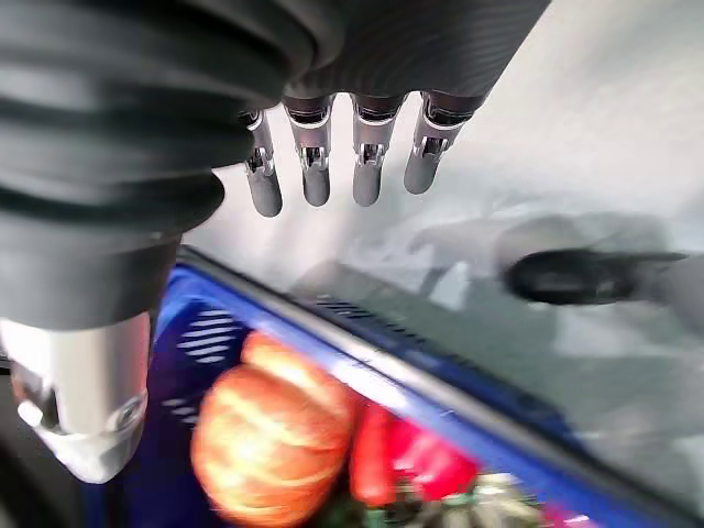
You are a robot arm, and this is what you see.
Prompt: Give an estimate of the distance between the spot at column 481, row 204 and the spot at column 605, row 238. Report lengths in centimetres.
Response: 16.4

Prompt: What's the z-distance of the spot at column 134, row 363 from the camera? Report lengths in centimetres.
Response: 6.3

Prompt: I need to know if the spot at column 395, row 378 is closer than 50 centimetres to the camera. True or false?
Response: true

